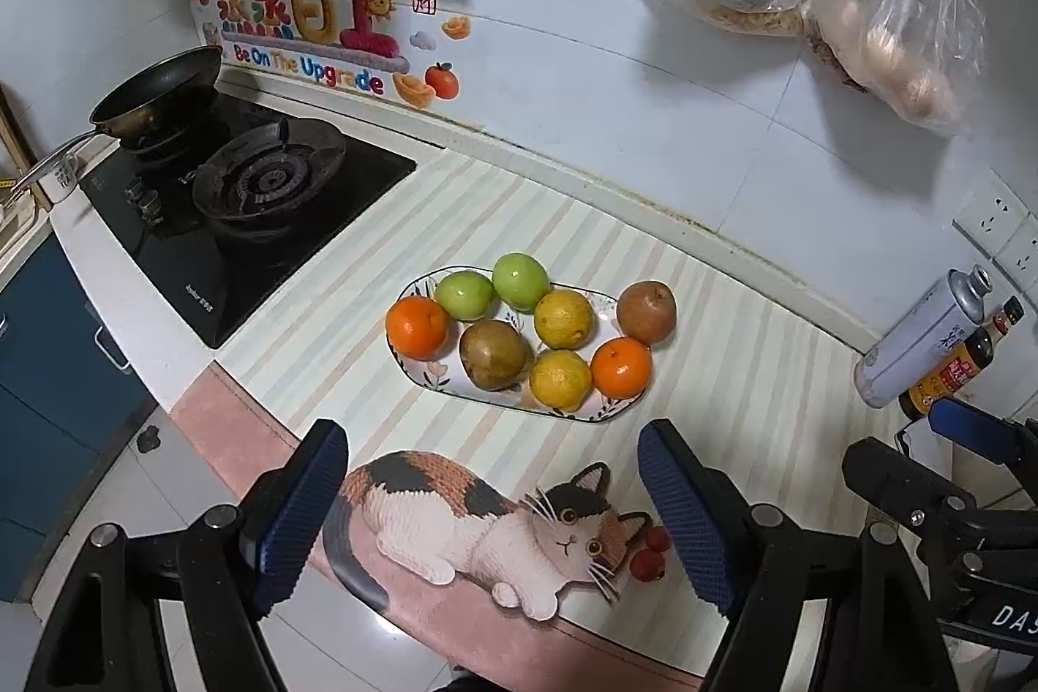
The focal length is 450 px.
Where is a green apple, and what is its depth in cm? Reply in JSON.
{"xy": [517, 278], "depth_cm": 45.3}
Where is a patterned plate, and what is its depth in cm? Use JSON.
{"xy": [444, 374], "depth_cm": 44.7}
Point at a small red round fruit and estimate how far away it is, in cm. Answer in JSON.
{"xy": [647, 565], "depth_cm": 33.8}
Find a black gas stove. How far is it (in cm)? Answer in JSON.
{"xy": [221, 205], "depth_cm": 55.9}
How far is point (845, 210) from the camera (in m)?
0.396
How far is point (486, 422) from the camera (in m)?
0.430
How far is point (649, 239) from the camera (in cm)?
58.6
